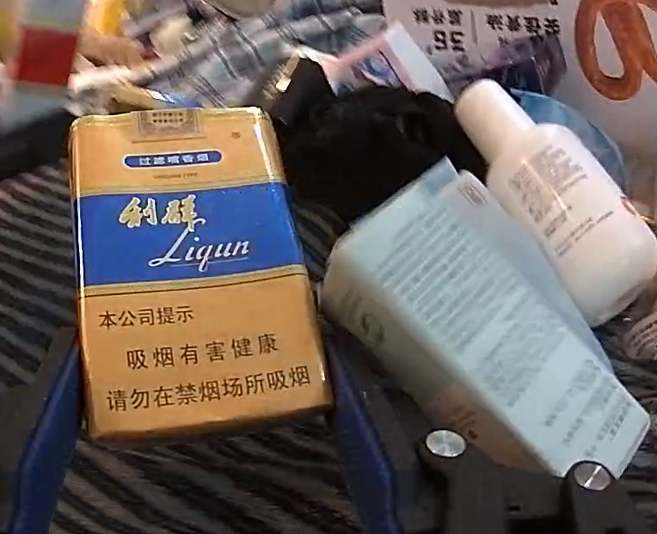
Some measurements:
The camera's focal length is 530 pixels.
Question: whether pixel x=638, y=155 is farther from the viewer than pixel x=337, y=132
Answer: yes

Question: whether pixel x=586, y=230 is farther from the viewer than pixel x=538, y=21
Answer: no

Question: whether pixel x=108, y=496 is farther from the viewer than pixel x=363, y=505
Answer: yes

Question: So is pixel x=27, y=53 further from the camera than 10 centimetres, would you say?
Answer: yes

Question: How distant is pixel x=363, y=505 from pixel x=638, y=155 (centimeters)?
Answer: Around 23.0 centimetres, point to point.

